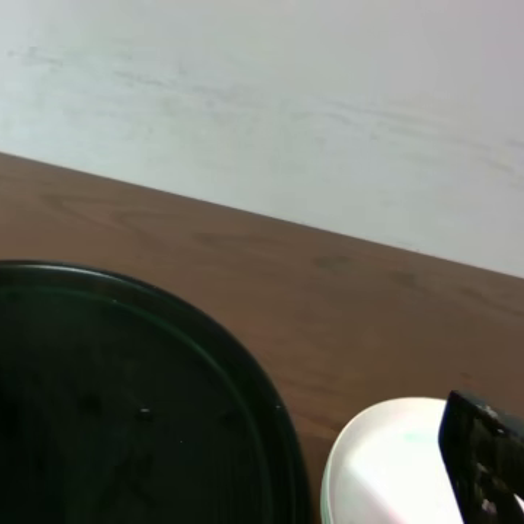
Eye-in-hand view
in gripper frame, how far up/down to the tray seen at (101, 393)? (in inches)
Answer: The up/down move of the end effector in its own frame that lines it up with the tray seen at (101, 393) is 5.9 in down.
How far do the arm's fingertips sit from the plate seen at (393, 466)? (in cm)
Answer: The fingertips are 26.2 cm from the plate seen at (393, 466).
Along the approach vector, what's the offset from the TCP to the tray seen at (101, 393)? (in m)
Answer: Estimated 0.188 m.
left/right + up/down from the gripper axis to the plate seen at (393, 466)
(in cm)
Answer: The sideways and vertical offset from the gripper's axis to the plate seen at (393, 466) is 12.5 cm to the right and 17.5 cm down.
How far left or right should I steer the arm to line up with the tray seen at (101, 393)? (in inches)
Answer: Maybe 2.7 in to the left.
